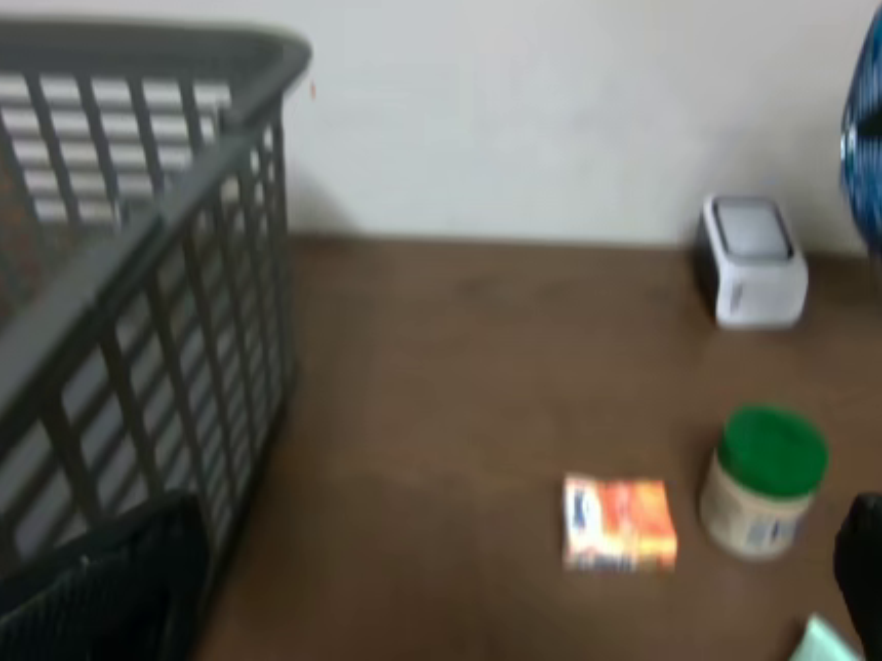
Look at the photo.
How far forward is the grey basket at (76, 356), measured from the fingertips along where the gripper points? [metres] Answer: The grey basket at (76, 356) is 0.101 m ahead.
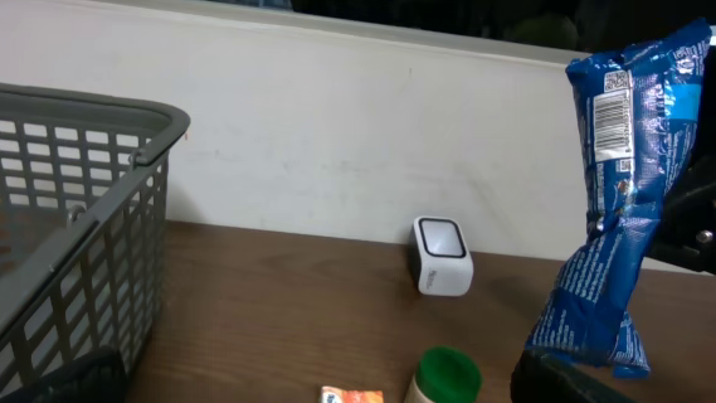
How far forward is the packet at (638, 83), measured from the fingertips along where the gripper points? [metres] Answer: The packet at (638, 83) is 0.155 m ahead.
